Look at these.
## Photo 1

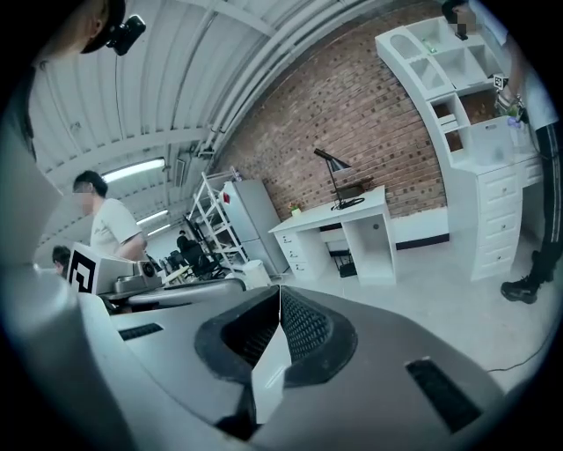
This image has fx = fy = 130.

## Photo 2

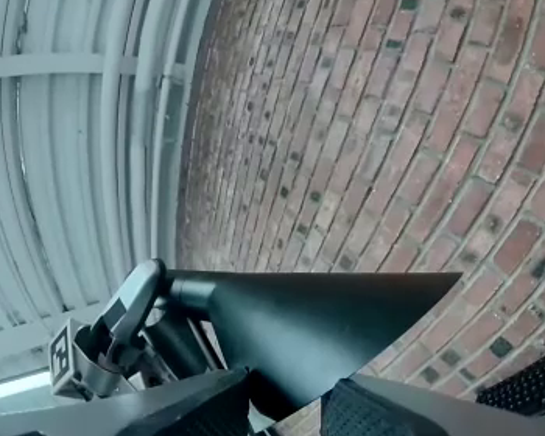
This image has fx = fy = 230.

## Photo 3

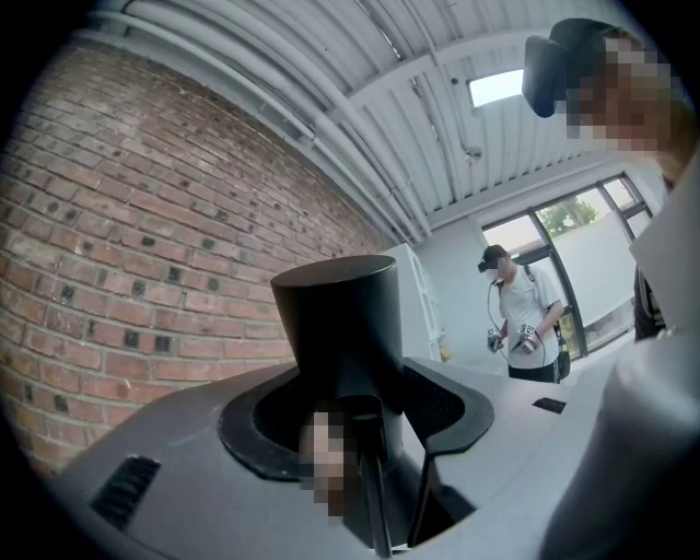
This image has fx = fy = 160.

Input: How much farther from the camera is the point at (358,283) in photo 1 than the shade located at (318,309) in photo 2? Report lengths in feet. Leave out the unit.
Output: 3.2
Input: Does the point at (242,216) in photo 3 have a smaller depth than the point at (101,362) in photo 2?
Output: No
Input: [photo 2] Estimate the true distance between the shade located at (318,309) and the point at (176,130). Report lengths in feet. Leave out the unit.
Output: 5.0
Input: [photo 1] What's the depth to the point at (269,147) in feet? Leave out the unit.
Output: 5.6
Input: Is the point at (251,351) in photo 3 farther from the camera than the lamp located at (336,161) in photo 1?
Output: No
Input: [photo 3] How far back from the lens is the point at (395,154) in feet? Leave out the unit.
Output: 4.4
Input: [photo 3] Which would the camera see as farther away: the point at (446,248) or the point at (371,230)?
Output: point at (446,248)
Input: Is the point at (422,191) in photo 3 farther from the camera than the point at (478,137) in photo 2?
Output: Yes
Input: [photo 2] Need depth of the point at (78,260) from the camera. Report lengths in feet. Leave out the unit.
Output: 5.1
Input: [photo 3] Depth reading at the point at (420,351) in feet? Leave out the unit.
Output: 2.8
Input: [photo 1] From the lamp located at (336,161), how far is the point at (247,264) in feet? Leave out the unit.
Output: 5.3
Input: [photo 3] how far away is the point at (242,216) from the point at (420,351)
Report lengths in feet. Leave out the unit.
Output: 3.5
